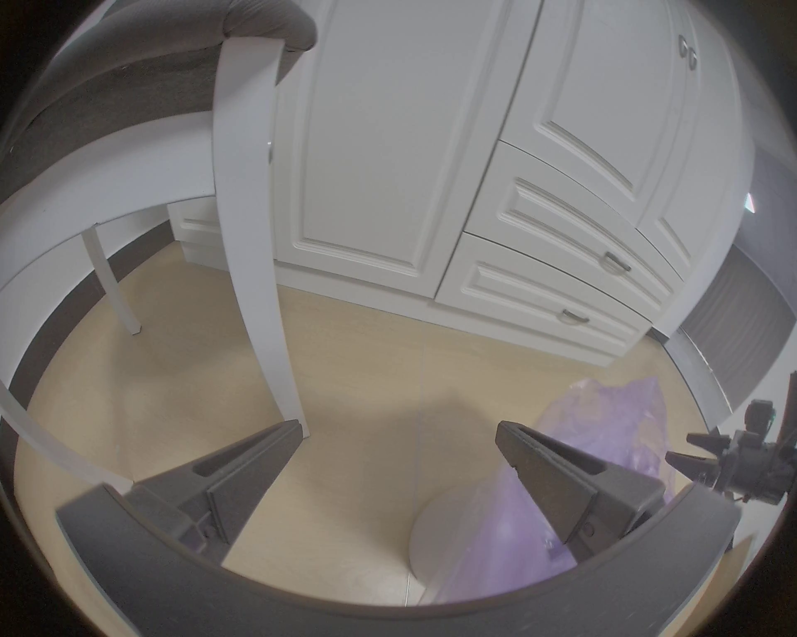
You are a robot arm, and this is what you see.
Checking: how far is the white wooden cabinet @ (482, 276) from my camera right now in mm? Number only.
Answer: 460
